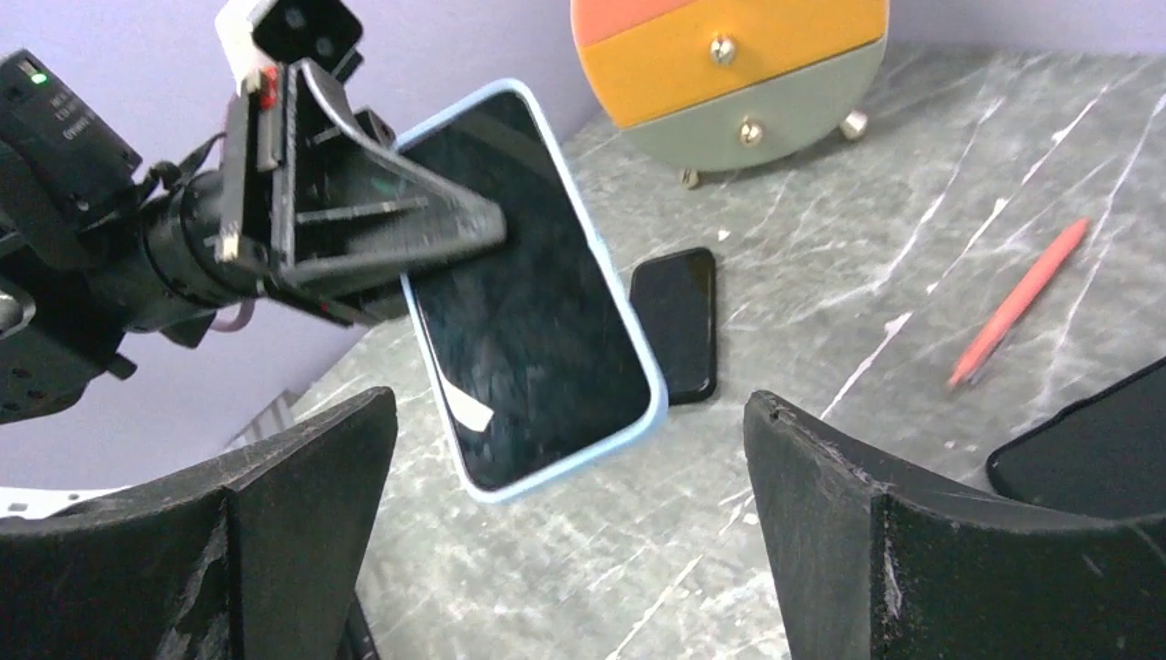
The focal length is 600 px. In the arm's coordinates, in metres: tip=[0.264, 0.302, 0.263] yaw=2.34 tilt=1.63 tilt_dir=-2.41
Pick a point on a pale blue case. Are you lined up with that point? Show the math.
Pale blue case: pixel (649, 422)
Where the gripper would land, going straight down: (812, 657)
Gap right in the picture ~ 0.005 m, after correcting for the viewing angle (in raw pixels, the point is left of the landing spot)
Gap up in the picture ~ 0.016 m
Picture right, in the arm's axes = (cos(yaw), sin(yaw)) = (cos(2.34), sin(2.34)) = (-0.696, 0.718)
Picture up, in the arm's axes = (-sin(yaw), cos(yaw)) = (-0.718, -0.696)
Move = gap right * picture right + gap up * picture up = 0.005 * (-0.696, 0.718) + 0.016 * (-0.718, -0.696) = (-0.015, -0.008) m
Goal = tip + move = (0.264, 0.302) + (-0.015, -0.008) = (0.249, 0.294) m
Distance to move = sqrt((-0.015)**2 + (-0.008)**2) = 0.017 m
Lined up (within 0.02 m)? 0.017 < 0.02, so yes
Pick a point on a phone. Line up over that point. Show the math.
Phone: pixel (541, 363)
Where the gripper would land, going straight down: (812, 657)
Gap right in the picture ~ -0.027 m
Gap up in the picture ~ 0.041 m
Picture right, in the arm's axes = (cos(yaw), sin(yaw)) = (cos(2.34), sin(2.34)) = (-0.696, 0.718)
Picture up, in the arm's axes = (-sin(yaw), cos(yaw)) = (-0.718, -0.696)
Move = gap right * picture right + gap up * picture up = -0.027 * (-0.696, 0.718) + 0.041 * (-0.718, -0.696) = (-0.011, -0.048) m
Goal = tip + move = (0.264, 0.302) + (-0.011, -0.048) = (0.253, 0.254) m
Distance to move = sqrt((-0.011)**2 + (-0.048)**2) = 0.049 m
Already lined up (within 0.02 m)? 0.049 >= 0.02, so no
